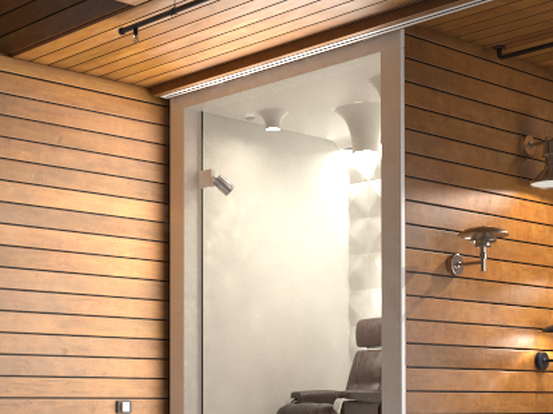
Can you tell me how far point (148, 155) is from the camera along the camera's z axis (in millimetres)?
8126

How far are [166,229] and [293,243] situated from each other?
3.53 feet

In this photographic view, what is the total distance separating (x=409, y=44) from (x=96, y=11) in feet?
5.80

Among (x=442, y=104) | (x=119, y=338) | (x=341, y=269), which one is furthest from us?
(x=341, y=269)

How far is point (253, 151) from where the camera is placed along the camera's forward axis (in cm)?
858

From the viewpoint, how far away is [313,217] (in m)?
8.95

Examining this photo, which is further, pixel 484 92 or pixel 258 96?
pixel 258 96

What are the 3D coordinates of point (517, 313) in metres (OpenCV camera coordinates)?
(1.49, 0.66, 7.41)

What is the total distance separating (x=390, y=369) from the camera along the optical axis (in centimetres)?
662

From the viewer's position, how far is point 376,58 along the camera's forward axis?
7087mm

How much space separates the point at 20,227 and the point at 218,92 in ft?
5.25

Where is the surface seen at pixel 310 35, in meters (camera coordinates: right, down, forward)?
(0.19, -0.99, 7.13)

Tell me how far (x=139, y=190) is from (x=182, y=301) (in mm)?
801

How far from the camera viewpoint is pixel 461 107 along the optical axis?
7.21 meters

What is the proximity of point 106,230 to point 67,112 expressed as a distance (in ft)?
2.60

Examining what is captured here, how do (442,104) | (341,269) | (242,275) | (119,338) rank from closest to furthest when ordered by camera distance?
1. (442,104)
2. (119,338)
3. (242,275)
4. (341,269)

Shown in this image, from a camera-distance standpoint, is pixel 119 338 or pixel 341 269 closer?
pixel 119 338

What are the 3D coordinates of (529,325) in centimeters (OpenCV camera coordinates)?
(158, 74, 749)

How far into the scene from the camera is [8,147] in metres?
7.34

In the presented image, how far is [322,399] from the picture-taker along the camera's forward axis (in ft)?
27.3

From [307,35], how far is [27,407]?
9.22 feet

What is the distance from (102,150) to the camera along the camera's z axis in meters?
7.85

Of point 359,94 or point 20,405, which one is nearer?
point 20,405
